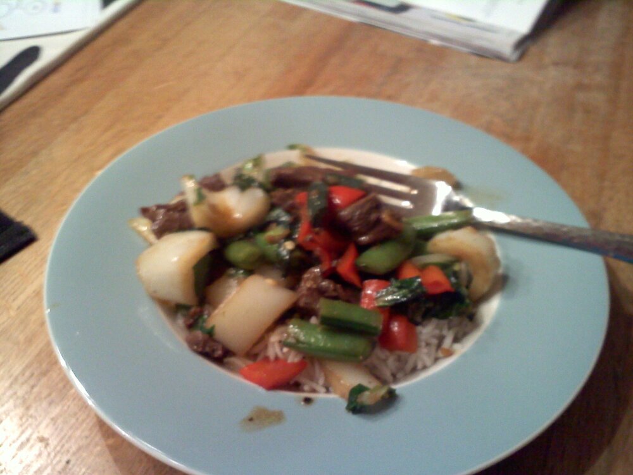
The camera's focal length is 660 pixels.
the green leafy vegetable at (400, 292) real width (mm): 11
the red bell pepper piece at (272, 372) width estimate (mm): 13
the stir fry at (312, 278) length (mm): 173
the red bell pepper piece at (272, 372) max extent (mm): 30
